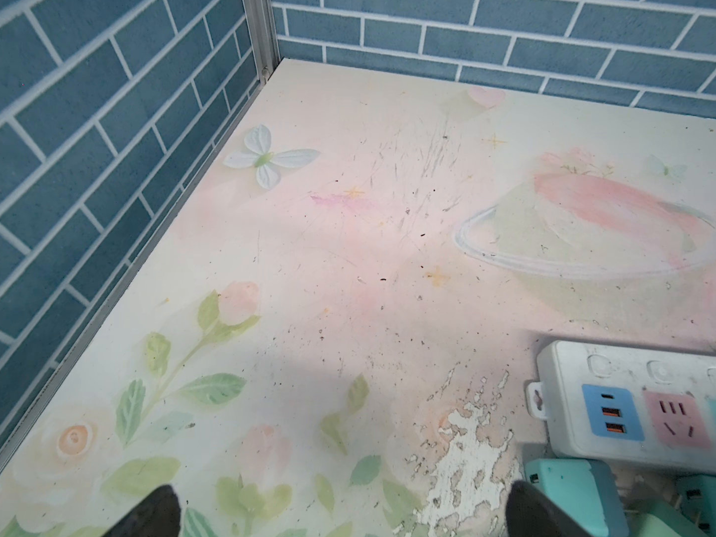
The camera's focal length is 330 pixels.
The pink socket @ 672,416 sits 9.4 in from the camera.
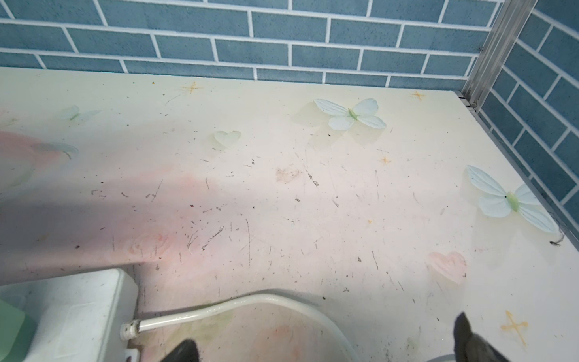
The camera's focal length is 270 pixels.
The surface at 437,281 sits 8.9 in from the camera.
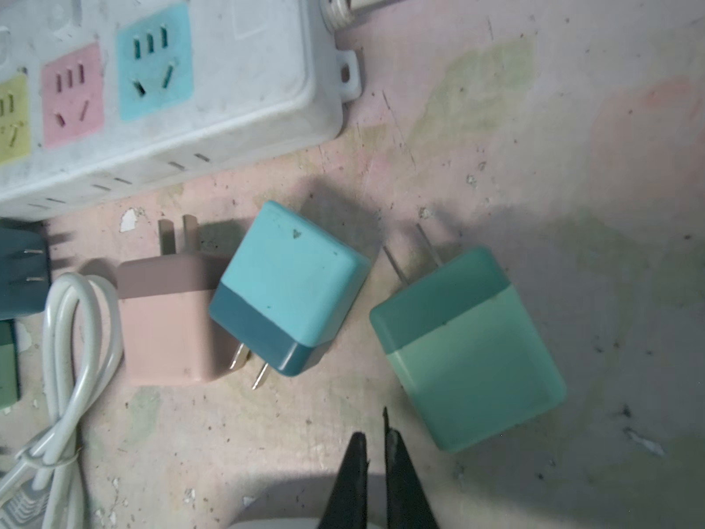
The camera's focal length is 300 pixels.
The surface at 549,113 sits 4.0 in from the camera.
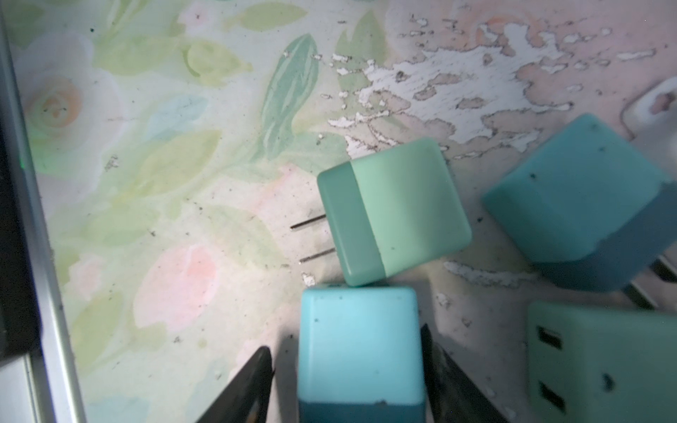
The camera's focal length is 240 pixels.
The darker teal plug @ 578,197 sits 3.0 in from the camera.
